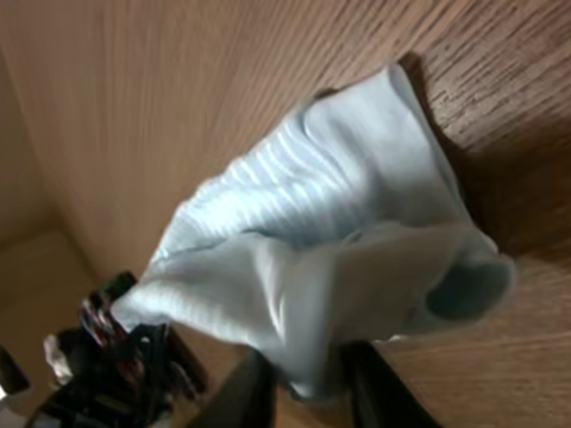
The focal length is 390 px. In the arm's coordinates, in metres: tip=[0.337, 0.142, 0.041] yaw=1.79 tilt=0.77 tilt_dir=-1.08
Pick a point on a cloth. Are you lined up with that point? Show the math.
Cloth: pixel (312, 215)
Going straight down, the gripper lands at: (319, 354)
Error right in the picture ≈ -0.045 m
Error up in the picture ≈ -0.002 m
Picture right, in the arm's axes = (cos(yaw), sin(yaw)) = (cos(1.79), sin(1.79)) = (-0.217, 0.976)
Picture up, in the arm's axes = (-sin(yaw), cos(yaw)) = (-0.976, -0.217)
Move = error right × picture right + error up × picture up = -0.045 × (-0.217, 0.976) + (-0.002) × (-0.976, -0.217) = (0.012, -0.043) m
Target = tip + move = (0.337, 0.142) + (0.012, -0.043) = (0.349, 0.099) m
Distance to move = √(0.012² + (-0.043)²) = 0.045 m
Lined up (within 0.02 m)? 0.045 ≥ 0.02, so no
